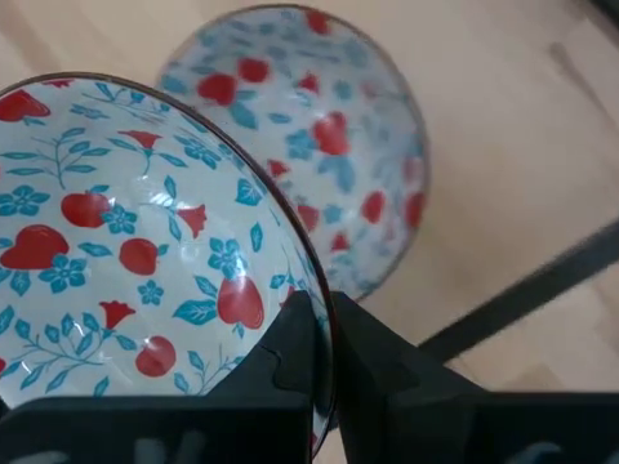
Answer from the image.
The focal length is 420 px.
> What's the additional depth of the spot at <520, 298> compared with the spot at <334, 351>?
8.6 cm.
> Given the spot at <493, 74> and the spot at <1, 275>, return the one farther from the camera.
The spot at <493, 74>.
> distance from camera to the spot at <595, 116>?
18.8 cm.
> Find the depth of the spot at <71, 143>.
12.5 cm.
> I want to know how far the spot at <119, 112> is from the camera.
11.4 cm.
